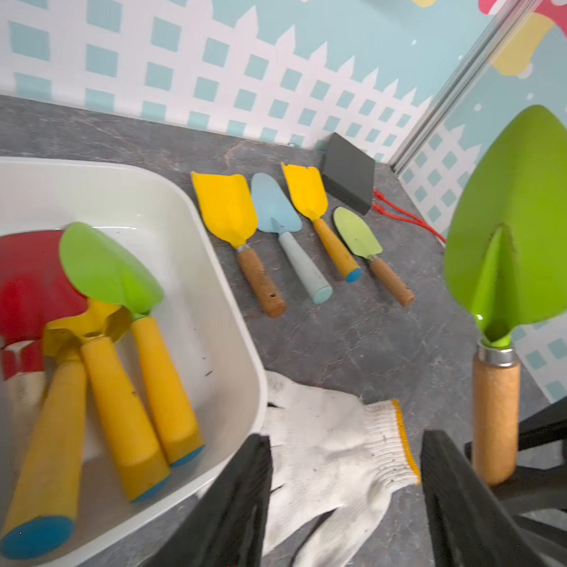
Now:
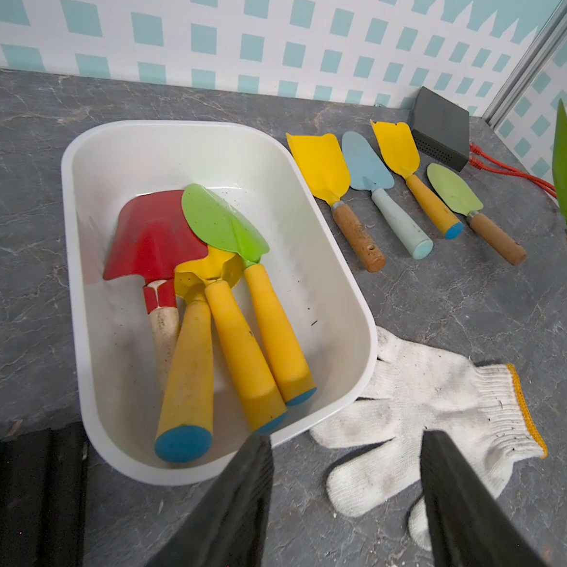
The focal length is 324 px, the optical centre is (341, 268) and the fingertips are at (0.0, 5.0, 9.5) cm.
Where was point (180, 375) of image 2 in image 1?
[41, 456]
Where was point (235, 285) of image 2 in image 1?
[119, 340]
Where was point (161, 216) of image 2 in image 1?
[31, 264]
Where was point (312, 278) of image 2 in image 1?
[209, 327]
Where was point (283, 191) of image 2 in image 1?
[181, 236]
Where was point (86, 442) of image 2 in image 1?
out of view
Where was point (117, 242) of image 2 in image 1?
out of view
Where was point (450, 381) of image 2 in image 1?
[341, 421]
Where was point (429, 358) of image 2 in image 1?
[323, 400]
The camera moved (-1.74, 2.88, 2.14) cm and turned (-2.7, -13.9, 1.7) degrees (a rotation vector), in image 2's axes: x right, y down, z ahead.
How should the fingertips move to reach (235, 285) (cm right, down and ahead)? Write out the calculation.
In image 1: (119, 340)
Lens distortion: small, but non-square pixels can throw off triangulation
Depth: about 26.5 cm
Right of the camera = (x - centre x) * depth / focal length = (235 - 341) * 26.5 / 324 = -8.7 cm
Down from the camera = (y - centre y) * depth / focal length = (285 - 268) * 26.5 / 324 = 1.4 cm
Offset = (right, down, depth) - fingertips = (-8.7, 1.4, 26.5) - (0.0, 5.0, 9.5) = (-8.7, -3.6, 17.0) cm
Would closing now pinch that exact spot? no
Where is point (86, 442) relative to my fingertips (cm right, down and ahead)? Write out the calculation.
In image 1: out of view, so can't triangulate
Depth: about 18.2 cm
Right of the camera: about -14.4 cm
Down from the camera: about 9.2 cm
Offset = (right, down, depth) - fingertips = (-14.4, 9.2, 18.2) - (0.0, 5.0, 9.5) = (-14.4, 4.2, 8.7) cm
Would closing now pinch that exact spot? no
